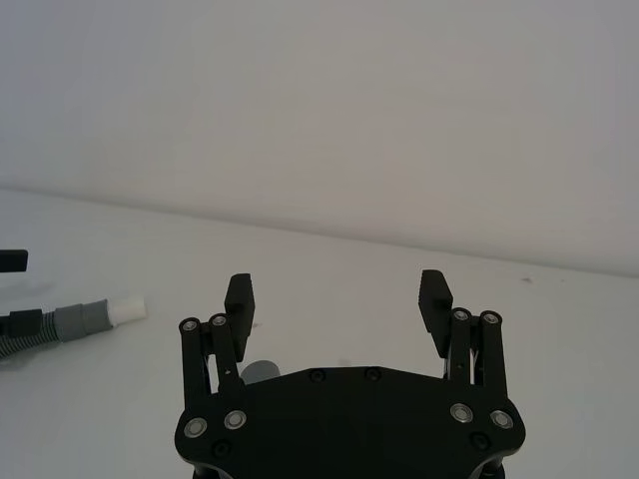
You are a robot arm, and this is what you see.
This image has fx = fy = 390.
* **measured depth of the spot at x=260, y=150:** 0.416 metres
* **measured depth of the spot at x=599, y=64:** 0.307 metres
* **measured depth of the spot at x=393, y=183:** 0.395 metres
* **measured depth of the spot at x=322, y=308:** 0.332 metres
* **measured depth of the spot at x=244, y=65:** 0.374 metres
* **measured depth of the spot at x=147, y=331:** 0.303 metres
